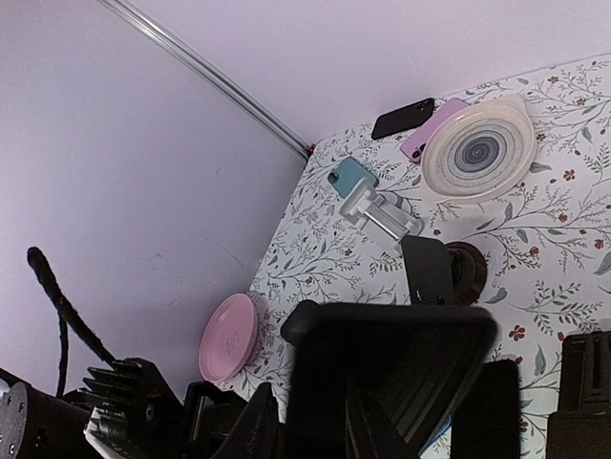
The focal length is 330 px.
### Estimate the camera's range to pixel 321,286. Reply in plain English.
Roughly 54.5 cm.

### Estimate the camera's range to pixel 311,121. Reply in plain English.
Roughly 80.8 cm.

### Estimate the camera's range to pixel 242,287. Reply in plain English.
Roughly 78.9 cm.

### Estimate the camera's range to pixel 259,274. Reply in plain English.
Roughly 71.6 cm.

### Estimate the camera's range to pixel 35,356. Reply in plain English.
Roughly 47.3 cm.

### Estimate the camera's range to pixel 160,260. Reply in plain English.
Roughly 66.9 cm.

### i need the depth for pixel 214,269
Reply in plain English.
74.7 cm, roughly.

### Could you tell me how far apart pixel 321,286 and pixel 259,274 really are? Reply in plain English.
Close to 21.5 cm.

